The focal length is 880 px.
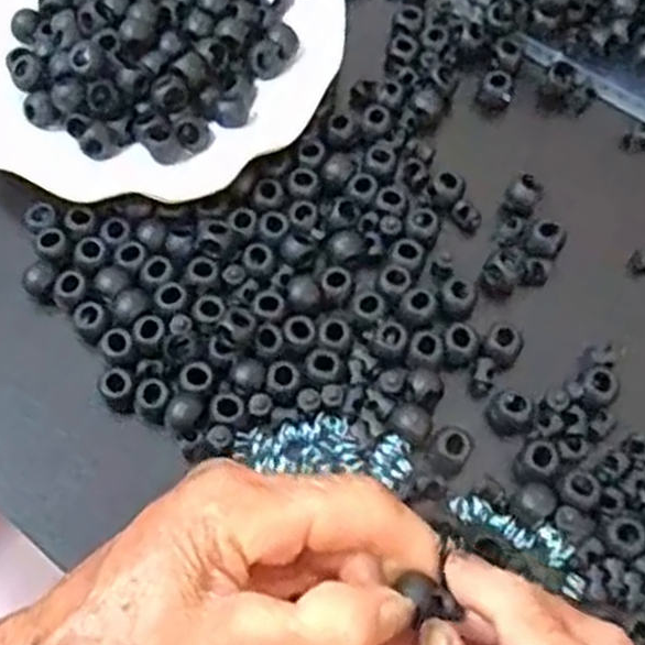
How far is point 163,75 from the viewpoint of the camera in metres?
0.368

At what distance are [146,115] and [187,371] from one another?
116mm

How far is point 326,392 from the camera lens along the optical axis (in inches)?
13.07

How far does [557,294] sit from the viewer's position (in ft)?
1.342

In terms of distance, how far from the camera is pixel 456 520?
0.318 m

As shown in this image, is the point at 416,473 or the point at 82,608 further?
the point at 416,473

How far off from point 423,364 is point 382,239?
0.056 metres

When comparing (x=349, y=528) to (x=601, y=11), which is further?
(x=601, y=11)

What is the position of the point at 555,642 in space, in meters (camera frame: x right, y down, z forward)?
(0.059, 0.081, 0.234)

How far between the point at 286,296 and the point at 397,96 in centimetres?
11.2

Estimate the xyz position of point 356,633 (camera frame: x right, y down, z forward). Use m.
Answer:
(0.009, 0.083, 0.242)

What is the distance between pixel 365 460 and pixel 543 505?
0.063 m

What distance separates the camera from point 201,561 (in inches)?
9.59

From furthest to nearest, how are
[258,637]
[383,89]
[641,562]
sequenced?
[383,89] → [641,562] → [258,637]

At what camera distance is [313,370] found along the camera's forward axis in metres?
0.334

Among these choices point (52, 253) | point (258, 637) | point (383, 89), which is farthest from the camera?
point (383, 89)

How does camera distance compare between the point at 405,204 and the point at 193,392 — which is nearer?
the point at 193,392

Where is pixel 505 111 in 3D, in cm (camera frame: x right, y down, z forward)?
(8.3, -9.7, 40.8)

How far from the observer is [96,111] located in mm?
365

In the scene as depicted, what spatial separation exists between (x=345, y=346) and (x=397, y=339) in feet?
0.067

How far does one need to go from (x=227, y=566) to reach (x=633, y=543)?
150 millimetres

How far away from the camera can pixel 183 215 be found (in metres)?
0.358

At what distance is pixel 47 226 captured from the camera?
354 mm
